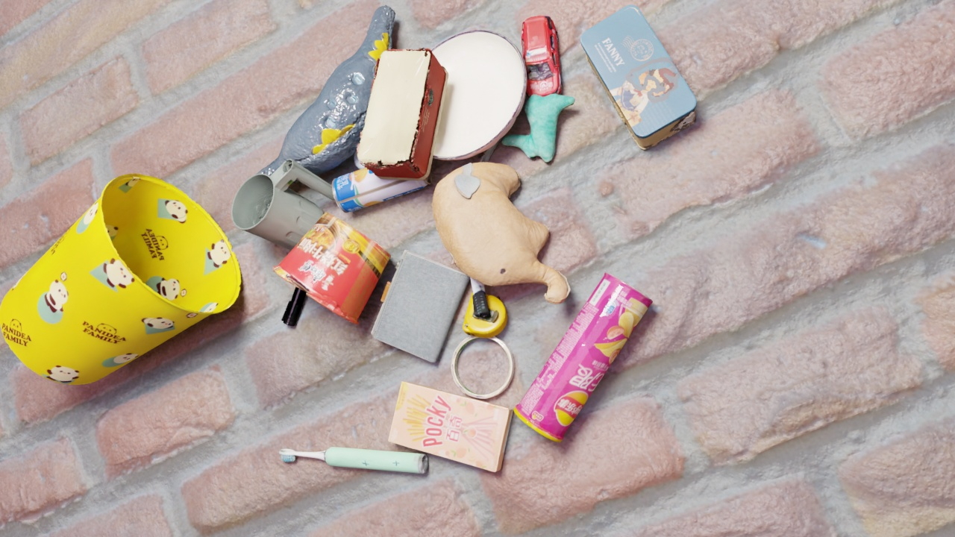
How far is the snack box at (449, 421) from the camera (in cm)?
91.2
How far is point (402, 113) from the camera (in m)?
0.875
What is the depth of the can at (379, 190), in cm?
97.4
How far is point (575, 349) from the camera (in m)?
0.817
